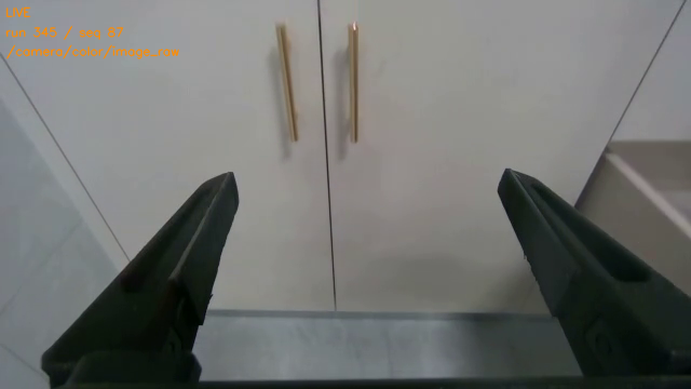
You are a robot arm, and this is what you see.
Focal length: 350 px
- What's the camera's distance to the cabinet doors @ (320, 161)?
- 52.0 cm.
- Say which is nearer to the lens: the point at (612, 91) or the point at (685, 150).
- The point at (612, 91).
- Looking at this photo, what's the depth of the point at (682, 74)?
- 43.5 cm.
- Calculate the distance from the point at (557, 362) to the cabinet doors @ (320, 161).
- 73.1 cm.
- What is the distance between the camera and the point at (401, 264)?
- 68.2 cm.
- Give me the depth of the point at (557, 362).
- 79.4 cm.
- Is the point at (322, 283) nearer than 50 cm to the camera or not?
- No.
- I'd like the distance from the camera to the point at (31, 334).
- 52.9 cm.
